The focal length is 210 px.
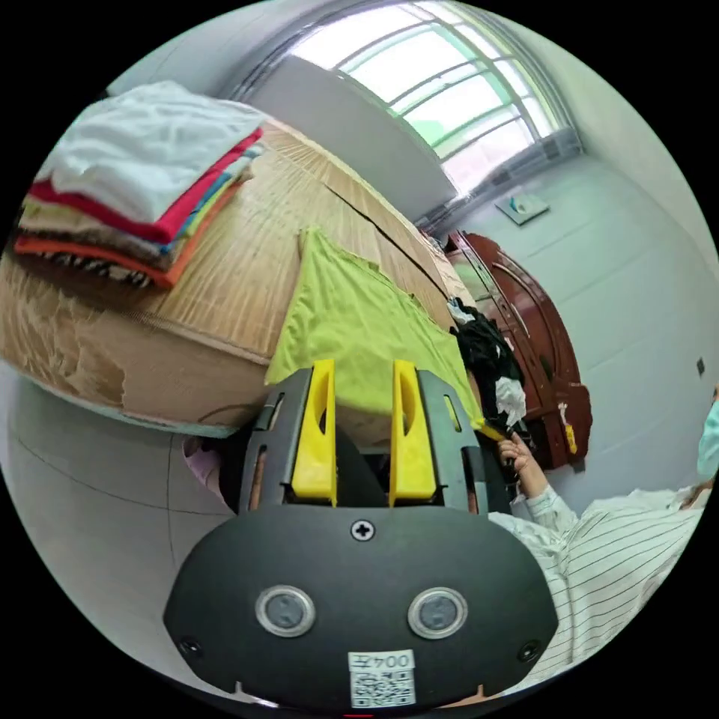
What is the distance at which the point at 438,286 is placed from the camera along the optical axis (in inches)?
53.34

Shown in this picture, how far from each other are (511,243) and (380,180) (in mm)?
1740

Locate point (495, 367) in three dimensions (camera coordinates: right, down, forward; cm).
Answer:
(72.8, 0.3, 102.1)

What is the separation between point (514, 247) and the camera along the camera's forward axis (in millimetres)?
1877

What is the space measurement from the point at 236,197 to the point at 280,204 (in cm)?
14.6

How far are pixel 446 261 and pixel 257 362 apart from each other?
236.3cm

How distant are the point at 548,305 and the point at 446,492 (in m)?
2.301

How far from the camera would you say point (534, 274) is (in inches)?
66.77

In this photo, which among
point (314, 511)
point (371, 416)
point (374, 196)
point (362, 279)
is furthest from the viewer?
point (374, 196)

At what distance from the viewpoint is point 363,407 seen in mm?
380

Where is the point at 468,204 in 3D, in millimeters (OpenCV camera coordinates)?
(1487, -2268, 2209)

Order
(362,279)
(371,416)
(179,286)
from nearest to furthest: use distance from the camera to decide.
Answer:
(179,286), (371,416), (362,279)

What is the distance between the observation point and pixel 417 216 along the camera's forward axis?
7.881 ft

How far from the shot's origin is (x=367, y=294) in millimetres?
560

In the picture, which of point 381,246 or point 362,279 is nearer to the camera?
point 362,279

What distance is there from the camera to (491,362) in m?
1.016

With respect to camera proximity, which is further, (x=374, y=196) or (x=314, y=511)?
(x=374, y=196)

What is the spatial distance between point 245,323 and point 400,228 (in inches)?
58.44

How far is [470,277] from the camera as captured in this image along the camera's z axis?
196.9 centimetres

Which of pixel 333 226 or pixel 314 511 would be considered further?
pixel 333 226

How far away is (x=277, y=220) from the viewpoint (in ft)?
1.449

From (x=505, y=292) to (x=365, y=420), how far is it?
7.121 ft

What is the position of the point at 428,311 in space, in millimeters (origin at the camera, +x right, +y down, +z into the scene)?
(304, -252, 929)
